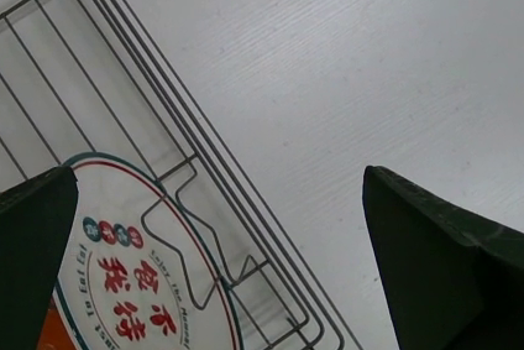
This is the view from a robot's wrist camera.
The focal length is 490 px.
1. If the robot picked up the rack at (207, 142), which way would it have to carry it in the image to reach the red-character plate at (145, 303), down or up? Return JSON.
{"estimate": "down"}
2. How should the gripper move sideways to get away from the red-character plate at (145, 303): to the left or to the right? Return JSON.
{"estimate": "right"}
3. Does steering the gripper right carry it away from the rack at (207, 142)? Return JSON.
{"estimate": true}
